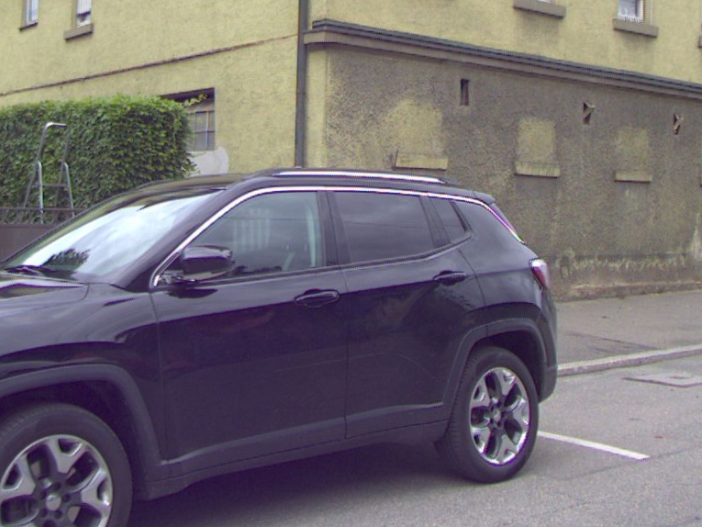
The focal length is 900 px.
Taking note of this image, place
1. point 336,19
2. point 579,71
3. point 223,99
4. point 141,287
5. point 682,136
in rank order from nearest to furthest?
point 141,287 < point 336,19 < point 223,99 < point 579,71 < point 682,136

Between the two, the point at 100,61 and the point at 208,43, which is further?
the point at 100,61

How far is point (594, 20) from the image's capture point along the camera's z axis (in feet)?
43.0

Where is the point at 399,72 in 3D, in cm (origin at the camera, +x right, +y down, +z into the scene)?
(54, -210, 1052)

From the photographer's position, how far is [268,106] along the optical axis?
10251 millimetres

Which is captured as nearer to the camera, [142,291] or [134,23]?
[142,291]

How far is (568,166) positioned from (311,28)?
190 inches

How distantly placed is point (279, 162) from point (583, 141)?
490cm

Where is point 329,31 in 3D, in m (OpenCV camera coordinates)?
(-0.22, -2.37, 9.57)

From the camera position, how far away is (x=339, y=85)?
9893mm

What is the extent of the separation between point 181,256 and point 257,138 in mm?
6854

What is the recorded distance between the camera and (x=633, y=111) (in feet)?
45.5

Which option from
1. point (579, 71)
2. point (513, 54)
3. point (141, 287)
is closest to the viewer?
point (141, 287)

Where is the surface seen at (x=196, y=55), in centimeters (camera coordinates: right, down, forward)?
(-194, -253, 1121)

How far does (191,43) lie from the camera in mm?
11260

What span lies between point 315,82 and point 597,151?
17.0ft

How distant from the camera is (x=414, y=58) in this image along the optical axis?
10643 millimetres

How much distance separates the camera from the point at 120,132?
8501mm

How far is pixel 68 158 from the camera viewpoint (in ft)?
29.2

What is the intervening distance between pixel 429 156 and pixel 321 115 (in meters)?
1.72

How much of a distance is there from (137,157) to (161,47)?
372cm

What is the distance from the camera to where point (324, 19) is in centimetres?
967

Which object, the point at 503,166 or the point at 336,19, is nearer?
the point at 336,19
